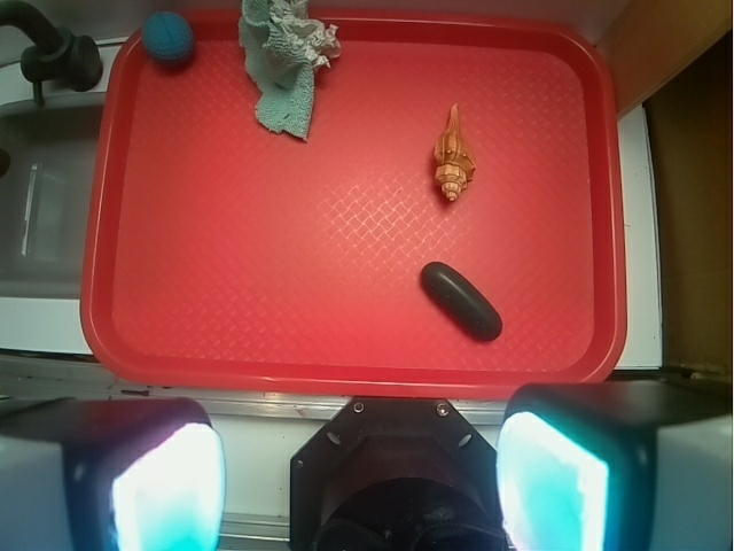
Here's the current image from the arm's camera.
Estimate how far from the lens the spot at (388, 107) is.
Around 30.0 centimetres.
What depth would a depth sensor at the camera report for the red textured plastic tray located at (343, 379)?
Somewhere near 27.2 centimetres.
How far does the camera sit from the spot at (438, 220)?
Roughly 29.2 centimetres from the viewpoint.
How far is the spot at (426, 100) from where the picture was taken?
I'd say 30.0 centimetres.
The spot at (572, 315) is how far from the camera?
About 28.5 centimetres from the camera.
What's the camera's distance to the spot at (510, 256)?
Maybe 28.9 centimetres.
